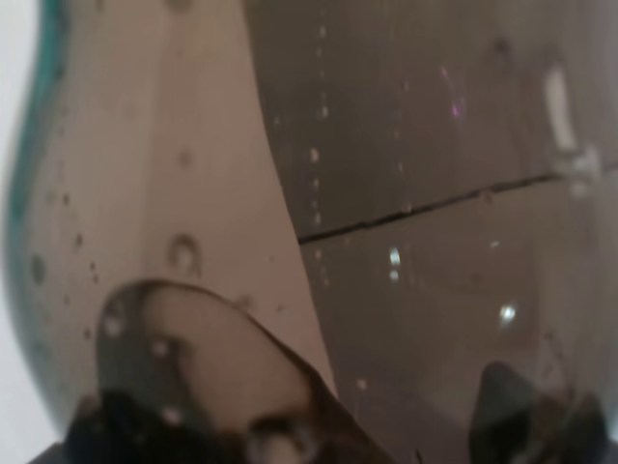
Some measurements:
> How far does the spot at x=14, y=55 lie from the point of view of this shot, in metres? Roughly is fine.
Its depth is about 0.26 m.
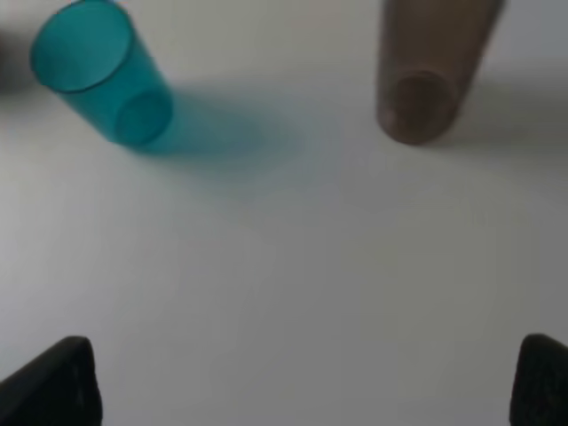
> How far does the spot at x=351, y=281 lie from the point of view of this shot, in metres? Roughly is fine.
Its depth is about 0.37 m.
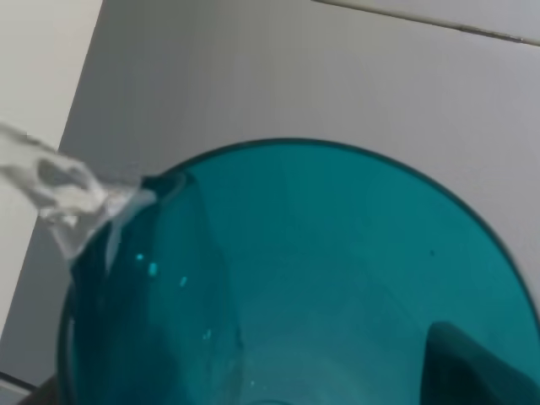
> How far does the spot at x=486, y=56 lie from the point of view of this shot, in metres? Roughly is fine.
Its depth is about 0.36 m.
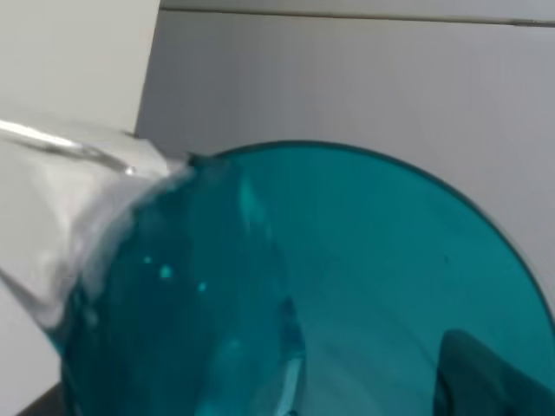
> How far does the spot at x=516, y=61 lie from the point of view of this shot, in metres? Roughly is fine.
Its depth is about 0.36 m.
